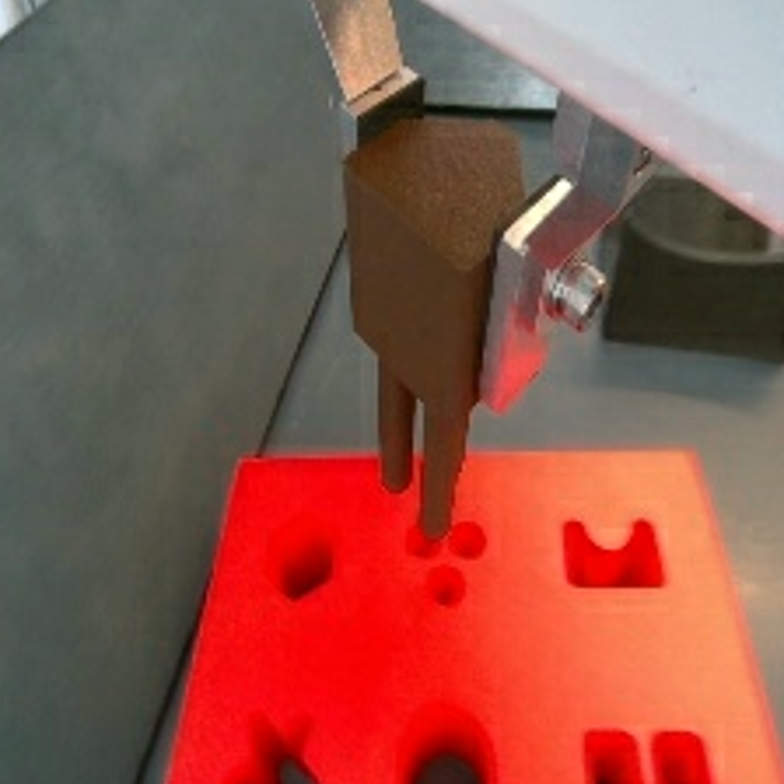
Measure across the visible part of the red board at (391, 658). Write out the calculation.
Actual size: about 22.9 cm
Endpoints: (197, 658), (750, 658)
Size in pixels = 750 - 197 = 553 px
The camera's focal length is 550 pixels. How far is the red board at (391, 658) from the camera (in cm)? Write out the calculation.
Depth = focal length * actual size / size in pixels = 550 * 22.9 / 553 = 22.8 cm
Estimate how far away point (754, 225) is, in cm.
40.1
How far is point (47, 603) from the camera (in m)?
0.245
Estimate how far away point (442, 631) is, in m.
0.233
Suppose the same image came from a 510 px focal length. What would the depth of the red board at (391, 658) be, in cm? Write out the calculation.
Depth = focal length * actual size / size in pixels = 510 * 22.9 / 553 = 21.1 cm
